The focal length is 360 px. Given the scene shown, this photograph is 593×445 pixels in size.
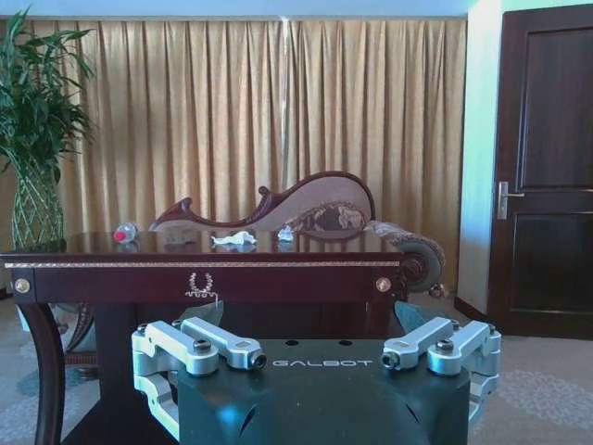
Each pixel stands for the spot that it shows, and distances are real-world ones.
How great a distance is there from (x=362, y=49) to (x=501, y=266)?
2.052 metres

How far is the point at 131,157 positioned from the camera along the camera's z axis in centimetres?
311.1

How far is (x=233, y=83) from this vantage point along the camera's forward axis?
120.52 inches

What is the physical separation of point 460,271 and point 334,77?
1.903 metres

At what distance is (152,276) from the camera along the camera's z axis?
1065mm

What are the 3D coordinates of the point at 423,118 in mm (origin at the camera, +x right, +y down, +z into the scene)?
(1133, -921, 3119)

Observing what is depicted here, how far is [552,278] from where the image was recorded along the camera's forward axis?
2.259m

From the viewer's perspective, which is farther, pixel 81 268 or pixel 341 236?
pixel 341 236

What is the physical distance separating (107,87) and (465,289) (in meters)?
3.332

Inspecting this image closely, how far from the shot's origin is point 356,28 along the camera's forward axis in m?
3.047

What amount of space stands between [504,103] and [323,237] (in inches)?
68.15

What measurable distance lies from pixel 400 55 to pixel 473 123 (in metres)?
0.926

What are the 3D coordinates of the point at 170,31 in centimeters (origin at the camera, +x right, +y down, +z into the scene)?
(-102.3, -160.7, 299.4)

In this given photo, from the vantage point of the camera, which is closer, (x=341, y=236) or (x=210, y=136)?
(x=341, y=236)

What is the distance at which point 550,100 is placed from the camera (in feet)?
7.124

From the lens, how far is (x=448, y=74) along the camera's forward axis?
309.0 centimetres

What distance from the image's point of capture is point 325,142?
316.3 centimetres

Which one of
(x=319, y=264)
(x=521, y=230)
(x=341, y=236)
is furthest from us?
(x=521, y=230)

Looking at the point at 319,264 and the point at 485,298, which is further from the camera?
the point at 485,298

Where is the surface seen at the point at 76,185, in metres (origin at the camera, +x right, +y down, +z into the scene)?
(-1.878, -0.337, 3.118)

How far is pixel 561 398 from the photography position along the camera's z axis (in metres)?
1.676

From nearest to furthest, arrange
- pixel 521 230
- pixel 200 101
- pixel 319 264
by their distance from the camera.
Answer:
pixel 319 264 < pixel 521 230 < pixel 200 101

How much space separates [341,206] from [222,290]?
145.6 cm
